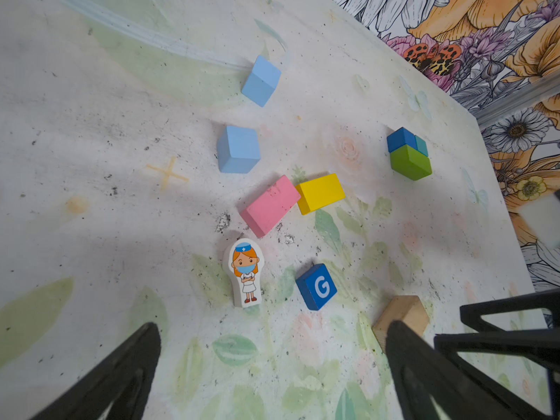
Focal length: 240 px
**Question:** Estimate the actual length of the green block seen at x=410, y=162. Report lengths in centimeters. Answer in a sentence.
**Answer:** I'd guess 7.0 cm.

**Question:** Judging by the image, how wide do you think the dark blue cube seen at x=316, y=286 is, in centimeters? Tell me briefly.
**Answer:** Somewhere near 3.3 cm.

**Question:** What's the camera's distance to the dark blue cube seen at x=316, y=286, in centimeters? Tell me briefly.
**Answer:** 22.0 cm.

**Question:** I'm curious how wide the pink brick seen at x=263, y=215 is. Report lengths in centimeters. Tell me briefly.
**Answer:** 2.8 cm wide.

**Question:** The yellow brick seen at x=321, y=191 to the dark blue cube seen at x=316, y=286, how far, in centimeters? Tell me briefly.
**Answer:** Estimated: 9.5 cm.

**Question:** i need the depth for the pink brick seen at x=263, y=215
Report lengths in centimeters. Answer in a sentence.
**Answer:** It's about 21.5 cm away.

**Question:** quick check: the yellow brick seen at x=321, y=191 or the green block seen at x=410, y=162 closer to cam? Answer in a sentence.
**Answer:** It's the yellow brick.

